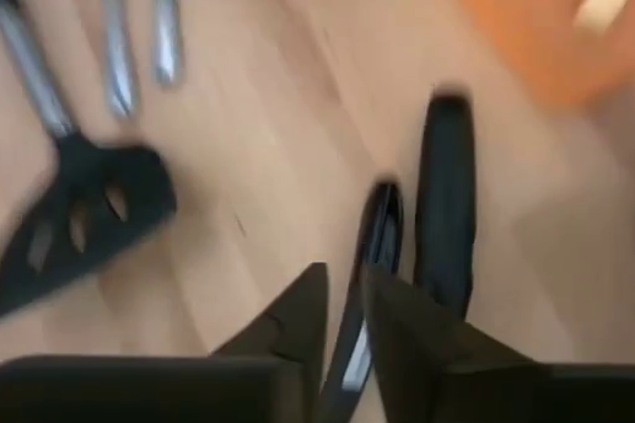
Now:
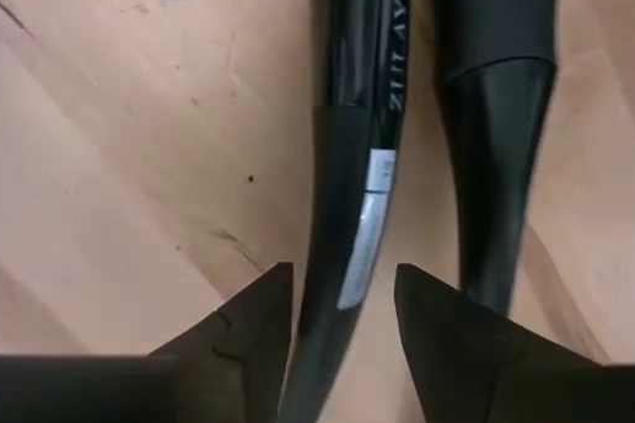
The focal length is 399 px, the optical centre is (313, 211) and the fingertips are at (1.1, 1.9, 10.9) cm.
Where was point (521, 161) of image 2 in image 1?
[459, 301]
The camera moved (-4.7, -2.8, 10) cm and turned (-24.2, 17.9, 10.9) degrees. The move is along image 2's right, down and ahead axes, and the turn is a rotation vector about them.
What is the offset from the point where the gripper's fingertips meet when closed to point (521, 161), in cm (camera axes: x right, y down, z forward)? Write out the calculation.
In image 1: (459, 301)
Lens distortion: small
Without the rotation = (459, 301) rotated by (24.2, -17.9, -10.9) degrees = (325, 113)
Shift in x = 325 - 521 = -196 px
Pixels from centre = 325 - 313 = 12 px
Depth = (focal length * move right - pixels from centre * move ahead) / shift = (399 * (-4.7) - 12 * 10) / (-196) = (-1875.3 - 120) / (-196) = -1995.3 / (-196) = 10.2 cm
Right of the camera = (x - centre x) * depth / focal length = (521 - 313) * 10.2 / 399 = 5.3 cm
Down from the camera = (y - centre y) * depth / focal length = (161 - 211) * 10.2 / 399 = -1.3 cm
Offset = (right, down, depth) - fingertips = (5.3, -1.3, 10.2) - (1.1, 1.9, 10.9) = (4.2, -3.2, -0.7) cm
Between the fingers? no
